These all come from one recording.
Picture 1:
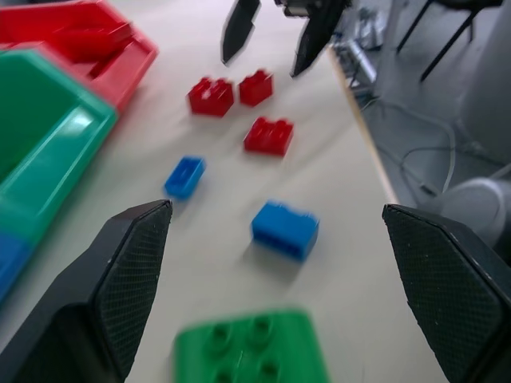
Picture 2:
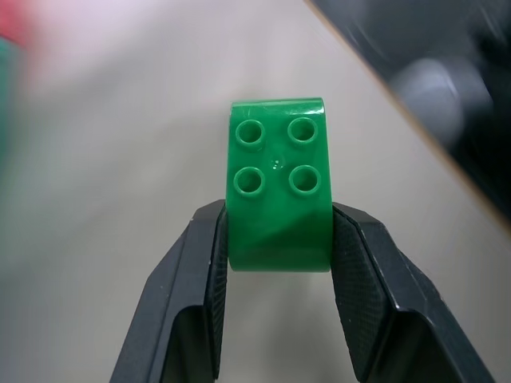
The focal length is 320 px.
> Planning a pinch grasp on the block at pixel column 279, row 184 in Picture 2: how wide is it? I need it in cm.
The block at pixel column 279, row 184 in Picture 2: about 2.9 centimetres.
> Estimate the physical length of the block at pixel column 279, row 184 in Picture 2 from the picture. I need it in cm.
5.1 centimetres.
